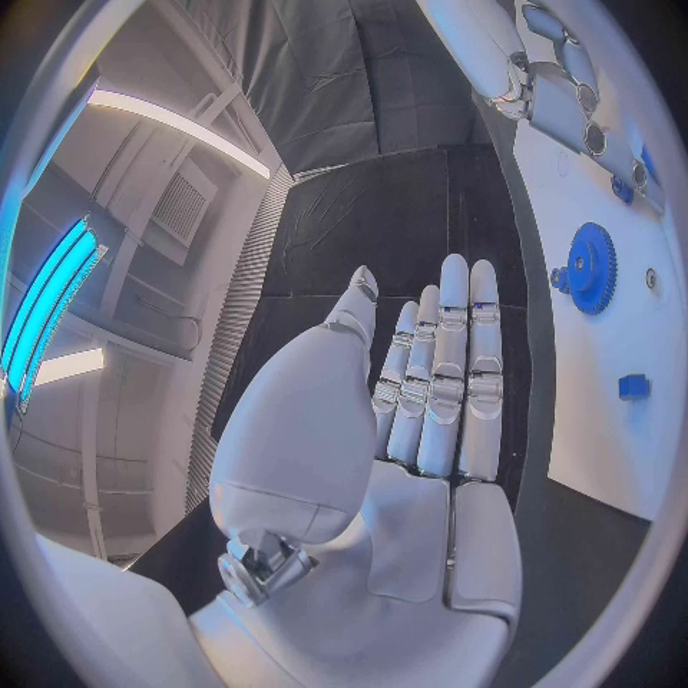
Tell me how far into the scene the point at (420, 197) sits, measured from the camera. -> 76.8 centimeters
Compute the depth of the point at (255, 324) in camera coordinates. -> 105.6 centimeters
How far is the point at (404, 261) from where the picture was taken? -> 73.7 centimeters
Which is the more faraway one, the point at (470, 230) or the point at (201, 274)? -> The point at (201, 274)
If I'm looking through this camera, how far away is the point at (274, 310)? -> 101.3 centimeters
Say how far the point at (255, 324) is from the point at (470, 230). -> 113.6 centimeters
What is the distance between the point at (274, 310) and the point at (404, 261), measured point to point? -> 69.5 centimeters
